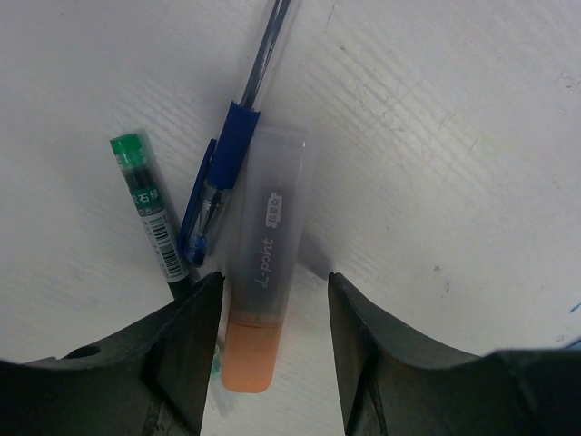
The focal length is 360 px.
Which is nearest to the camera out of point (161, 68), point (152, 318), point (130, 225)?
point (152, 318)

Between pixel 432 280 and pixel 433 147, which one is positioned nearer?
pixel 433 147

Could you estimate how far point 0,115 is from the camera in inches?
4.74

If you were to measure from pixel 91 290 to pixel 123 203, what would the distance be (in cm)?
4.5

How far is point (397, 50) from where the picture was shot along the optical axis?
0.119m

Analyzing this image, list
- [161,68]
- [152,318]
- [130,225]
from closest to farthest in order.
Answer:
[152,318] → [161,68] → [130,225]

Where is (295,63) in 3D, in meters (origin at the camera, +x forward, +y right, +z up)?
(0.119, 0.000, 0.053)

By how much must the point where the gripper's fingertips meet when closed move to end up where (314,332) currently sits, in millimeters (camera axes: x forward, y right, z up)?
(19, 17, -29)

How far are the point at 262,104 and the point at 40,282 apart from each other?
120 mm

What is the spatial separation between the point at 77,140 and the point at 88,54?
0.029 metres

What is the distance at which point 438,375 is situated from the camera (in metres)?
0.043

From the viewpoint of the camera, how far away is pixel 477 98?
12.6cm

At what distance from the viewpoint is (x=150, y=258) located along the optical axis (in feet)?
0.479

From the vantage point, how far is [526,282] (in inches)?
6.37

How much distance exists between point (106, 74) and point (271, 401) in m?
0.168

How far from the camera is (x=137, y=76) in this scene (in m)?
0.118

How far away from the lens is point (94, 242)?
0.142 metres

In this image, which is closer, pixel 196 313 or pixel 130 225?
pixel 196 313

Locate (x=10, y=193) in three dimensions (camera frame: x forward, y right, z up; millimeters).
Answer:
(132, -108, 10)

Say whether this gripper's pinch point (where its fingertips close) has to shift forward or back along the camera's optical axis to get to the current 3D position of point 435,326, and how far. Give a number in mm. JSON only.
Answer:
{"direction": "forward", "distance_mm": 22}

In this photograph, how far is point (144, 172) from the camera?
0.126 meters

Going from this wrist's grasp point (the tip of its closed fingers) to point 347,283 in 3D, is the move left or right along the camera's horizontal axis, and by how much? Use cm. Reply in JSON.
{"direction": "right", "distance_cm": 2.7}

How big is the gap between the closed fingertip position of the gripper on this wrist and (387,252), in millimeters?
48

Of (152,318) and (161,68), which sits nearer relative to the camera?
(152,318)

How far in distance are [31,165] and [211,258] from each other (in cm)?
7.4

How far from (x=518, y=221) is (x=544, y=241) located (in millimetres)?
17

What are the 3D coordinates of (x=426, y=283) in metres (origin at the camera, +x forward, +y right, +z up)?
(0.159, 0.058, -0.028)
